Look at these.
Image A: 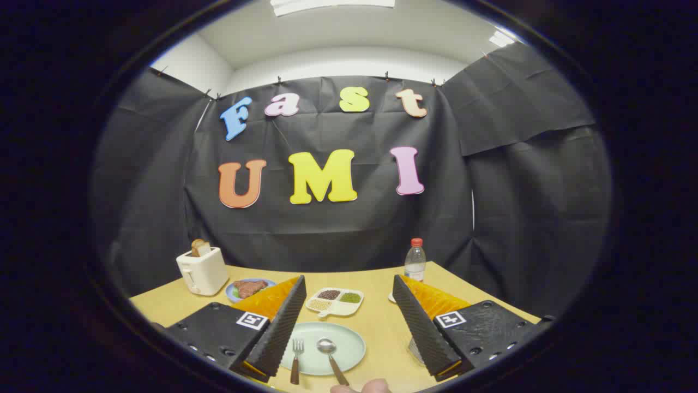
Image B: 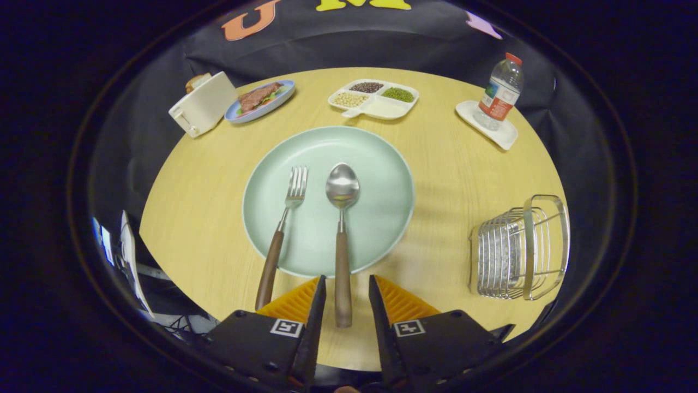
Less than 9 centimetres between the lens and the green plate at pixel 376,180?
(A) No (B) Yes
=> A
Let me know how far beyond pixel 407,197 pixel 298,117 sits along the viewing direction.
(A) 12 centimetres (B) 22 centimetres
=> A
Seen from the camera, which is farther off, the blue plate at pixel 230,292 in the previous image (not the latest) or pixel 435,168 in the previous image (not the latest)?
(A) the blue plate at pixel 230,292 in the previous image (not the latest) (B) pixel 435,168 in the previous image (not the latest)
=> B
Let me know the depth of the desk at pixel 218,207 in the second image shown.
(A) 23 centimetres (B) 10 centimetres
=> A
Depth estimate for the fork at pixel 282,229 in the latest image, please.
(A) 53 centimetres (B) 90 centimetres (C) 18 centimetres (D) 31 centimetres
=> C
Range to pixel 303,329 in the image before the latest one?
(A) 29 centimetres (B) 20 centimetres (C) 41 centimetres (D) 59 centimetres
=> A
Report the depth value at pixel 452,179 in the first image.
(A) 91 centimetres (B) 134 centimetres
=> A
